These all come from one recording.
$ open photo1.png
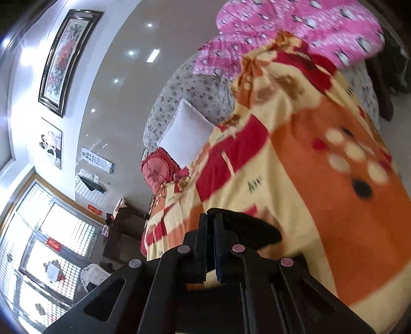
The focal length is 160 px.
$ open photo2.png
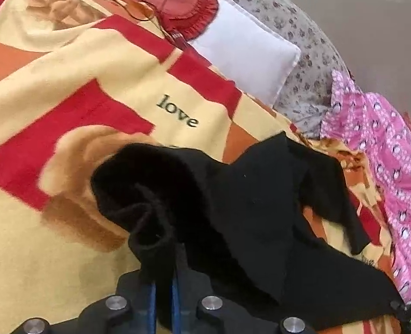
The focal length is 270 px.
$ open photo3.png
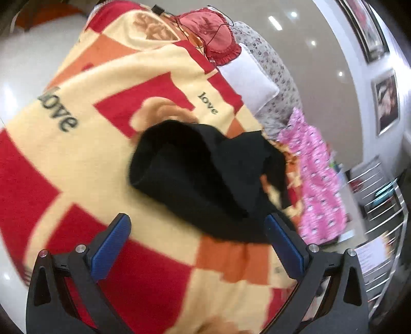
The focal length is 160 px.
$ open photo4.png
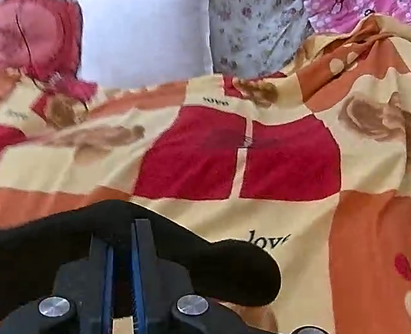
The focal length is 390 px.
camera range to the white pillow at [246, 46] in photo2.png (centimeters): 84
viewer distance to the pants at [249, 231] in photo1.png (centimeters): 13
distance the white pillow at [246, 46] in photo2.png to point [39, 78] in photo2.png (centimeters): 79
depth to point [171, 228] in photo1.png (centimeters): 54
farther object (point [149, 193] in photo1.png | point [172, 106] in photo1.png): point [149, 193] in photo1.png
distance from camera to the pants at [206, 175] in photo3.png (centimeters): 18
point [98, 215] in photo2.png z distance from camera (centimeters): 16
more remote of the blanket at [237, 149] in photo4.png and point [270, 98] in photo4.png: point [270, 98] in photo4.png
